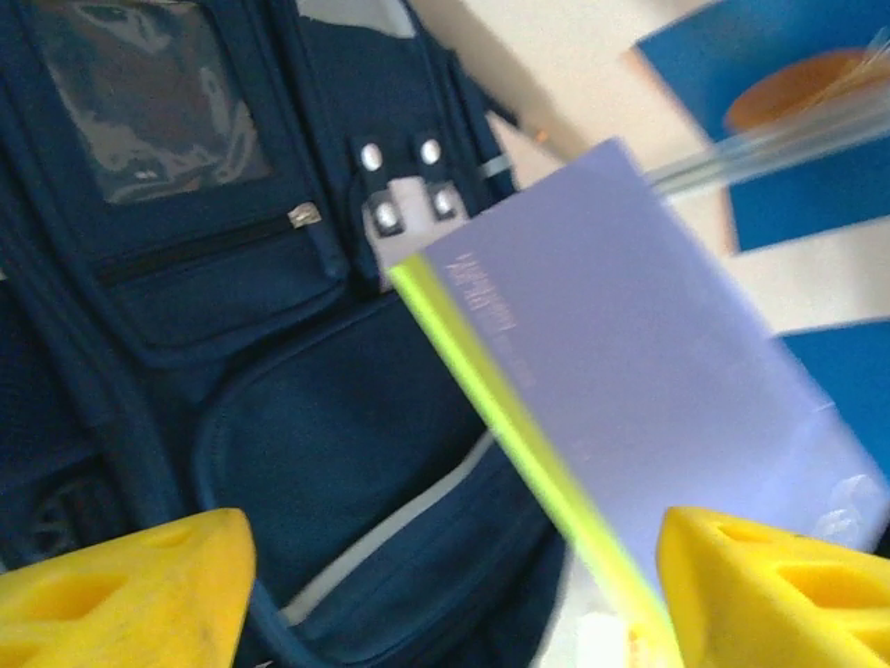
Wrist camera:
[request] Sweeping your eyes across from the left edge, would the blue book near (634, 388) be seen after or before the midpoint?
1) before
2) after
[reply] 2)
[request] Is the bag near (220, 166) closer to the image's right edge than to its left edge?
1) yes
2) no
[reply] 2)
